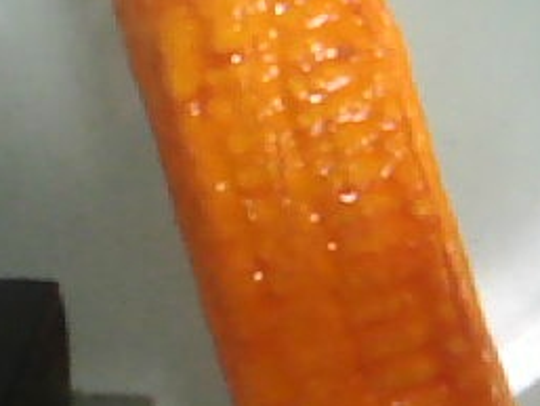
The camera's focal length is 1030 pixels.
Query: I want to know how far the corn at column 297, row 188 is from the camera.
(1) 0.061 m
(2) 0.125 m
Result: (2)
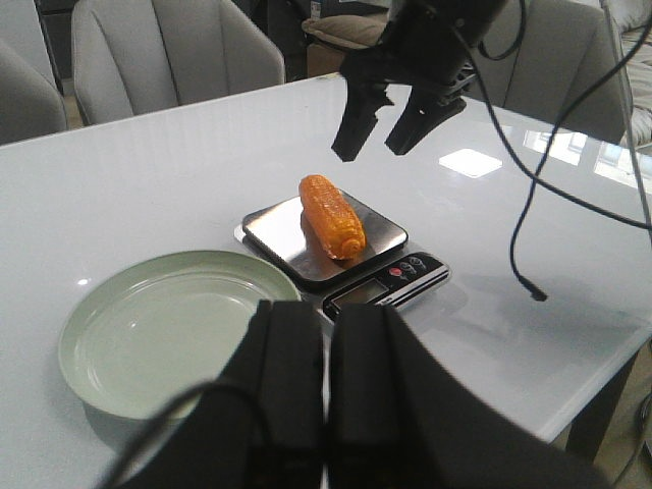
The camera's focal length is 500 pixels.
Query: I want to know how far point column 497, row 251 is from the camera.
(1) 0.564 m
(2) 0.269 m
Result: (1)
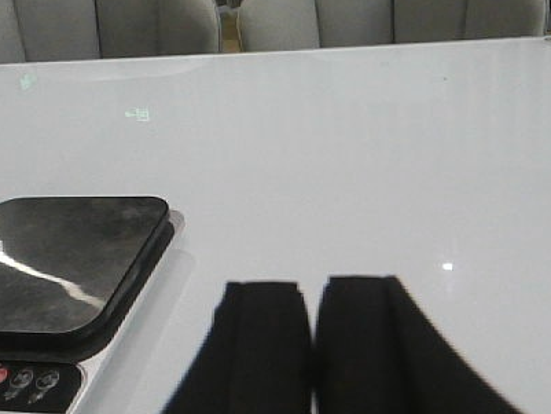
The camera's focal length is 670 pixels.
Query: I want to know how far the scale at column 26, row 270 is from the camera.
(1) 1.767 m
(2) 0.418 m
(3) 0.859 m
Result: (2)
